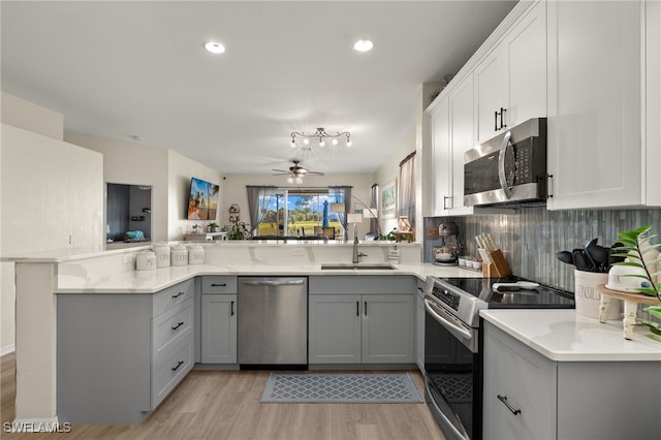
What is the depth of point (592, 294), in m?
1.441
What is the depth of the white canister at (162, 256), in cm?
313.1
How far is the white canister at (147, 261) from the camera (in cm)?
292.3
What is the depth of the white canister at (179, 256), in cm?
325.2
